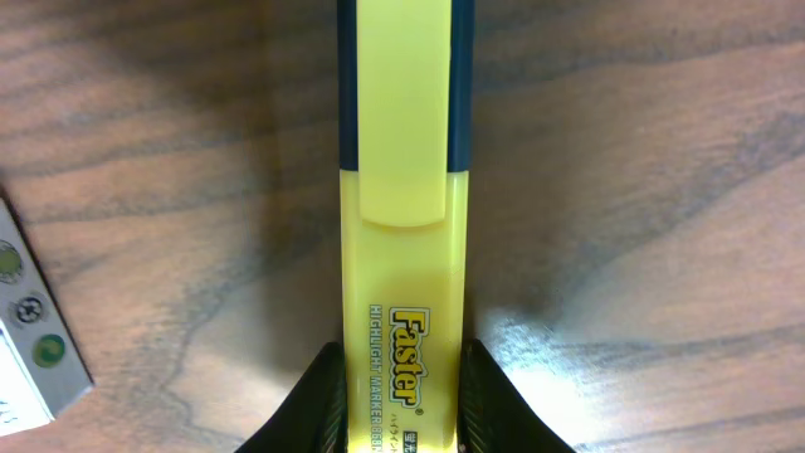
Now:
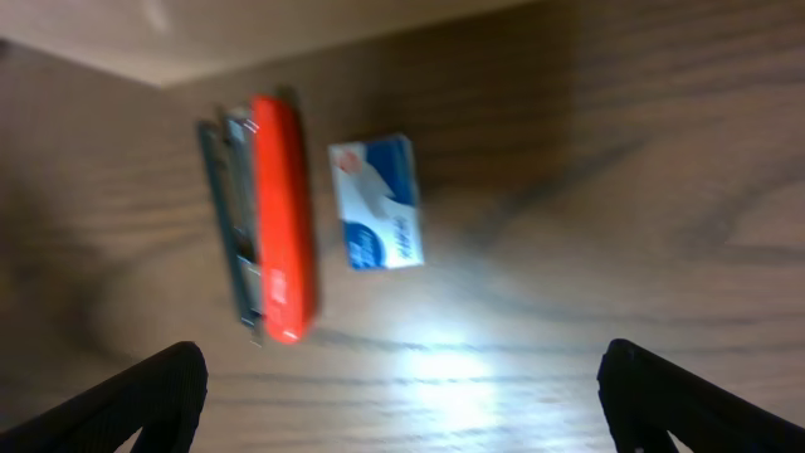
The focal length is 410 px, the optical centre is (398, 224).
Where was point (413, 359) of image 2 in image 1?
out of view
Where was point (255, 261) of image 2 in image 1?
out of view
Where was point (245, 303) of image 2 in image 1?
out of view
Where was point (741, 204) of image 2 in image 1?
[582, 274]
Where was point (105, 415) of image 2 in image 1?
on the gripper
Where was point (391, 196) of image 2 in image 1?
out of view
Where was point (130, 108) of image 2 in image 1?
out of view
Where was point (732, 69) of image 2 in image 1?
[560, 32]
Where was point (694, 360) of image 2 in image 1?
out of view
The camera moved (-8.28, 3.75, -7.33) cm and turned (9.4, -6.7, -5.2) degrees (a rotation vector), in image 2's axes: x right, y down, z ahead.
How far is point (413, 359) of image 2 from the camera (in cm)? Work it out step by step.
Same point in image 1: out of view, so can't triangulate
Depth: about 18.4 cm
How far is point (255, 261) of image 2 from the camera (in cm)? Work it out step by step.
Same point in image 1: out of view, so can't triangulate
Depth: about 17.5 cm
